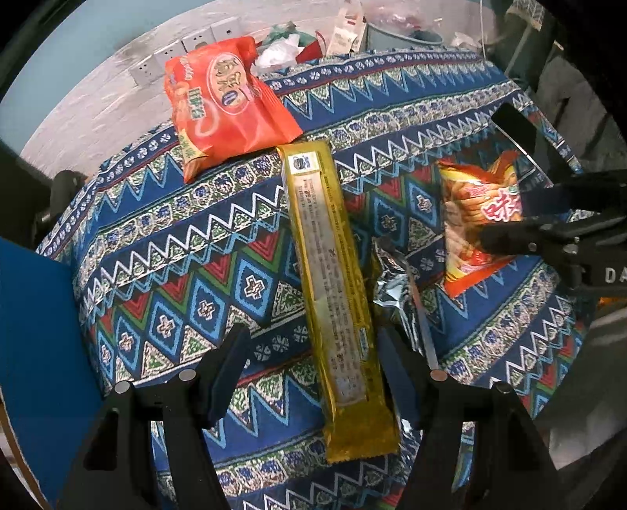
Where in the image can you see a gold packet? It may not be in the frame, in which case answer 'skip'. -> 333,283
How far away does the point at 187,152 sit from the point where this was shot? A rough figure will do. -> 154 mm
